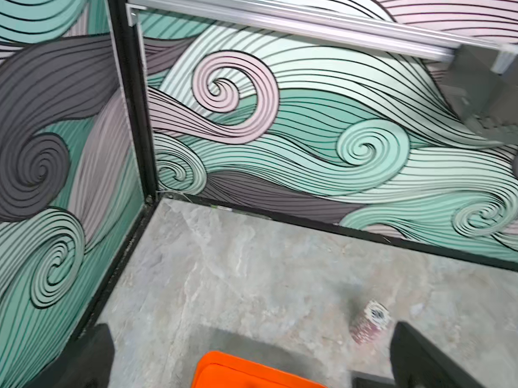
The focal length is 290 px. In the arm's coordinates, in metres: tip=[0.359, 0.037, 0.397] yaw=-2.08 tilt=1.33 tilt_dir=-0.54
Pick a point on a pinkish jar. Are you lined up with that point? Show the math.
Pinkish jar: at (370, 323)
Spot straight below the gripper: below the picture
Error right in the picture ≈ 0.224 m
Error up in the picture ≈ 0.148 m
Picture right, in the arm's axes = (cos(yaw), sin(yaw)) = (cos(-2.08), sin(-2.08)) = (-0.487, -0.873)
Picture up, in the arm's axes = (-sin(yaw), cos(yaw)) = (0.873, -0.487)
Move = error right * picture right + error up * picture up = 0.224 * (-0.487, -0.873) + 0.148 * (0.873, -0.487) = (0.020, -0.268) m
Goal = tip + move = (0.359, 0.037) + (0.020, -0.268) = (0.379, -0.231) m
Distance to move = sqrt(0.020^2 + (-0.268)^2) = 0.269 m
Lined up (within 0.02 m)? 0.269 >= 0.02, so no
